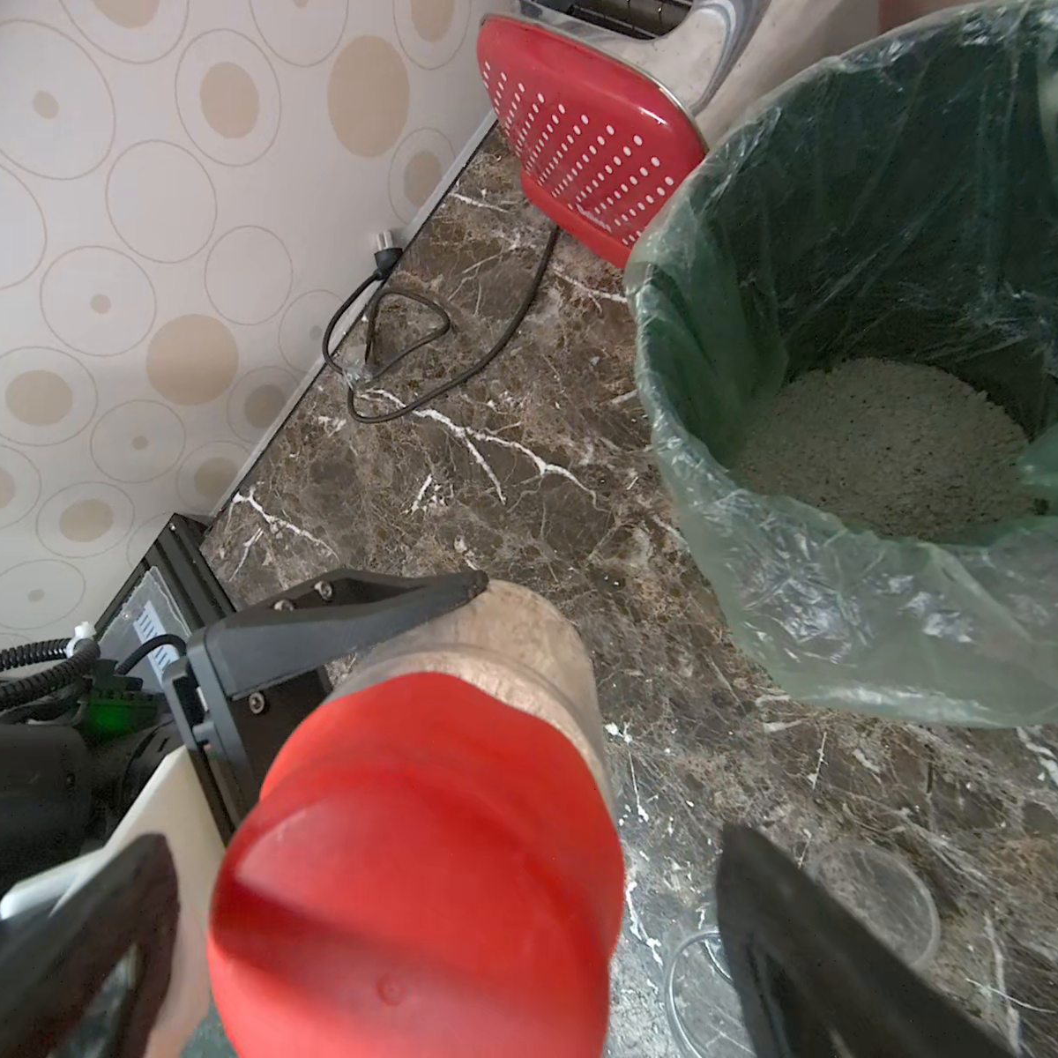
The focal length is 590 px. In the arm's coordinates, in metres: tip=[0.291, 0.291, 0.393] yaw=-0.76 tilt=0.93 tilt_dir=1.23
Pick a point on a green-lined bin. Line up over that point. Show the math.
Green-lined bin: at (793, 585)
Where the gripper would land: (449, 863)
Offset right in the picture: about 0.060 m
Offset up in the picture: about 0.068 m
Picture right, in the arm's axes = (cos(yaw), sin(yaw)) = (cos(-0.76), sin(-0.76)) = (0.725, -0.689)
Picture up, in the arm's axes = (-sin(yaw), cos(yaw)) = (0.689, 0.725)
Move = offset right * picture right + offset up * picture up = 0.060 * (0.725, -0.689) + 0.068 * (0.689, 0.725) = (0.090, 0.008) m
Goal = tip + move = (0.291, 0.291) + (0.090, 0.008) = (0.381, 0.299) m
Distance to move = sqrt(0.090^2 + 0.008^2) = 0.090 m
Already lined up (within 0.02 m)? 0.090 >= 0.02, so no
